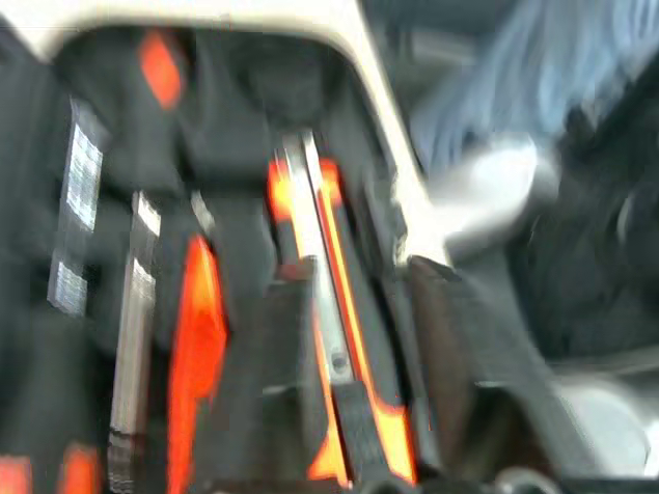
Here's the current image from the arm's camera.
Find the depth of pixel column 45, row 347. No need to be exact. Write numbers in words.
one hundred sixteen millimetres
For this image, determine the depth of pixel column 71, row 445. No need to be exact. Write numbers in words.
one hundred five millimetres
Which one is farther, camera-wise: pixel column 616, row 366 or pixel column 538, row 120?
pixel column 538, row 120
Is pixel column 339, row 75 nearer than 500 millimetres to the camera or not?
yes
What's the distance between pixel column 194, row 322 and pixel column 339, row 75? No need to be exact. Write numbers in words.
one hundred thirty-six millimetres
